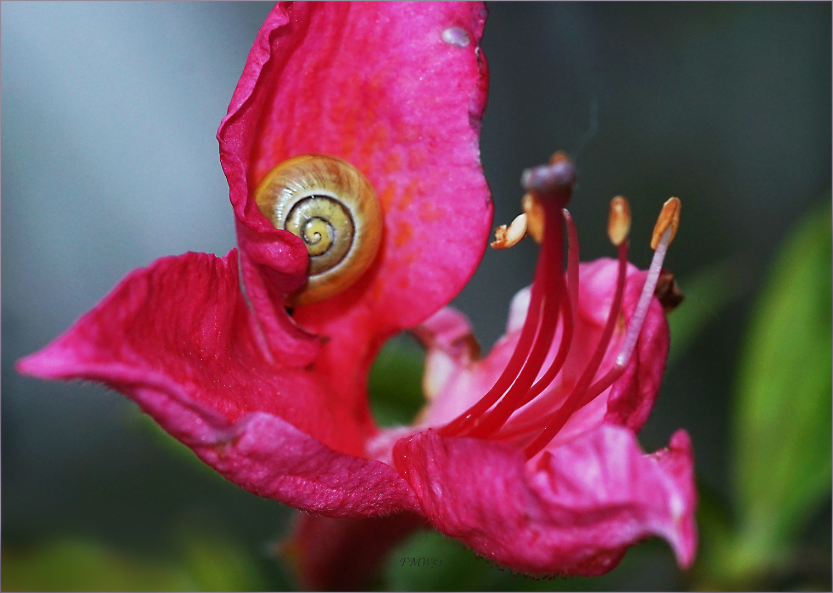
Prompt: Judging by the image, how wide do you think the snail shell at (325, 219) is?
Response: 1.2 cm

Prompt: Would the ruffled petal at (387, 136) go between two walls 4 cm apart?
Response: yes

